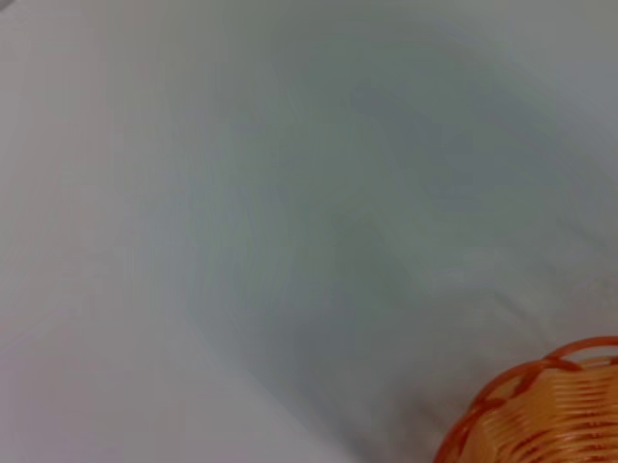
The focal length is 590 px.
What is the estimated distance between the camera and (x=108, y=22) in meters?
0.274

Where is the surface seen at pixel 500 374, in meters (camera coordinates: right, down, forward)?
(0.076, 0.053, 0.226)

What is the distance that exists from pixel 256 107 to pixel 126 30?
72mm

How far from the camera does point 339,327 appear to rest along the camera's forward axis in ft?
0.755

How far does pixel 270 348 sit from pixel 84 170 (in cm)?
10.9

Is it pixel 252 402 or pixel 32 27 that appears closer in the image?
pixel 252 402

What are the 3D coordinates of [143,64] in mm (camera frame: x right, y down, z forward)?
(-71, -77, 267)

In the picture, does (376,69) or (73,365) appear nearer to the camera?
(73,365)

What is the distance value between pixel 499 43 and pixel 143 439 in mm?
229

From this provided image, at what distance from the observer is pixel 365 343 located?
8.98 inches

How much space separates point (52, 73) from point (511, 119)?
0.671 ft

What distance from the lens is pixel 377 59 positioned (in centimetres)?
27.0

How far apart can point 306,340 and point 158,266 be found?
0.217 ft

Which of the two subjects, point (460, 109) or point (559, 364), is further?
point (460, 109)

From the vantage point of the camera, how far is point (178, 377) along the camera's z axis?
8.77 inches

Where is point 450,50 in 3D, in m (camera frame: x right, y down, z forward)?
(0.068, -0.085, 0.273)

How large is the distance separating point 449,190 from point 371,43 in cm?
7.9

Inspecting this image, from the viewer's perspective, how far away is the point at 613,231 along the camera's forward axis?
0.807ft

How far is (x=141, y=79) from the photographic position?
0.866 ft

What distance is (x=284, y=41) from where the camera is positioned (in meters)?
0.272

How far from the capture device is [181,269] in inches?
9.30
